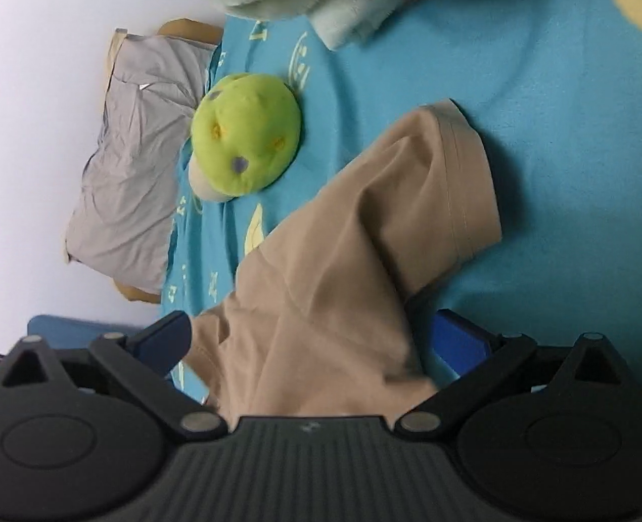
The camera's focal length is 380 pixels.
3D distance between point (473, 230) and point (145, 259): 36.6 inches
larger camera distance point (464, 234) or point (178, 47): Point (178, 47)
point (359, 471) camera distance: 1.9 inches
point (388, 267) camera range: 5.9 inches
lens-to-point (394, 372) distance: 5.7 inches
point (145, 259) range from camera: 35.9 inches
